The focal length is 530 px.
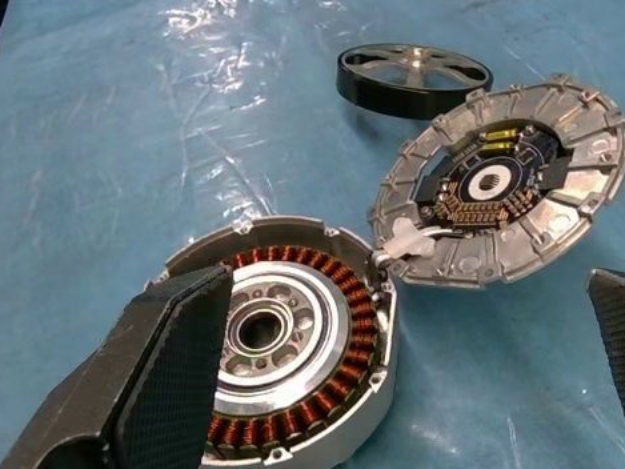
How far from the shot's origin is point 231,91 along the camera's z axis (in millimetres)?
343

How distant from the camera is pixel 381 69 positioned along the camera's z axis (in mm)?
276

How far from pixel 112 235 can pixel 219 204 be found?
0.055m

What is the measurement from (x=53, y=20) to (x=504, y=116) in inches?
16.74

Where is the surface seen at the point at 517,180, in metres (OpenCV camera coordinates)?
(0.072, -0.019, 0.179)

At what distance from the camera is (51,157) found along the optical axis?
32.8 cm

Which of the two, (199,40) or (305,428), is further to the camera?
(199,40)

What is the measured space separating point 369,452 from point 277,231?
0.087m

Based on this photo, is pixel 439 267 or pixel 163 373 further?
pixel 439 267

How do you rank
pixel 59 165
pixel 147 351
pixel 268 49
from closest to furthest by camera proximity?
pixel 147 351, pixel 59 165, pixel 268 49

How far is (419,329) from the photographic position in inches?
7.83

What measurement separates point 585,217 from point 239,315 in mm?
116

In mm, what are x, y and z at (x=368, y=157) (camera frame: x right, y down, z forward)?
(29, -40, 273)

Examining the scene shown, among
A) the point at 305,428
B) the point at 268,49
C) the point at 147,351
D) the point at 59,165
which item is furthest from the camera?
the point at 268,49

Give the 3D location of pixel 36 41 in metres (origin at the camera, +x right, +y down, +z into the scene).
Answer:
(-0.224, -0.157, 0.443)

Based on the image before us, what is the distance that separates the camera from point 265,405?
0.160m

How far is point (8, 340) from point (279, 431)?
14.5 centimetres

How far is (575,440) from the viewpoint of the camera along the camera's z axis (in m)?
0.161

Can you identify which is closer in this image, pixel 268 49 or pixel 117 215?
pixel 117 215

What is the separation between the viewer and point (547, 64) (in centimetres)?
30.5

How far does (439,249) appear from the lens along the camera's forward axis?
0.570ft

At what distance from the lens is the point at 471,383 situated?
0.180 metres
